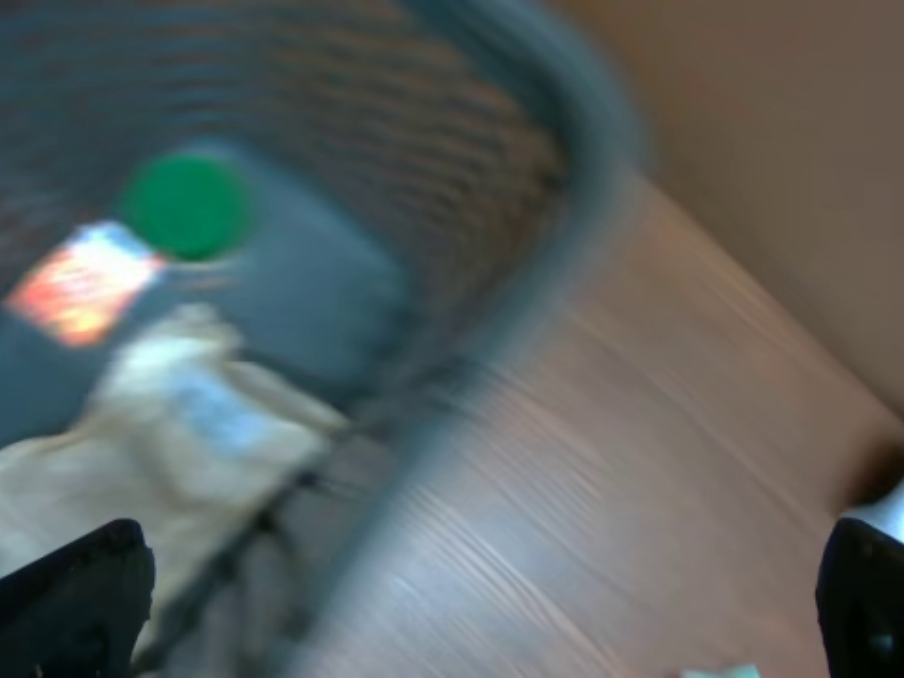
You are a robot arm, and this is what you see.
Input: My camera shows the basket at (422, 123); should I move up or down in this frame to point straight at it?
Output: up
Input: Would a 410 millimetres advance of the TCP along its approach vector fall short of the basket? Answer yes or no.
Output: no
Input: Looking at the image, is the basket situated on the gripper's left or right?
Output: left
